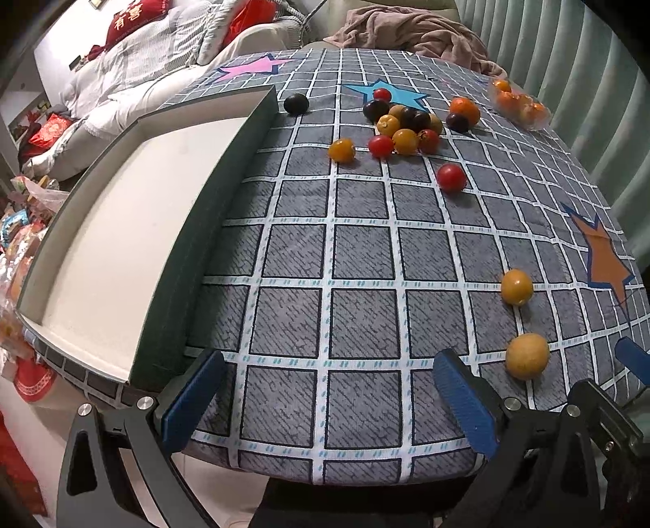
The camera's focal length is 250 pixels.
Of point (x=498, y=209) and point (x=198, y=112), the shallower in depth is point (x=498, y=209).
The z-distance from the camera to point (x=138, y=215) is 160 mm.
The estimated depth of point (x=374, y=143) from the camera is 177 mm.
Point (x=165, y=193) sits 170 mm from the camera.
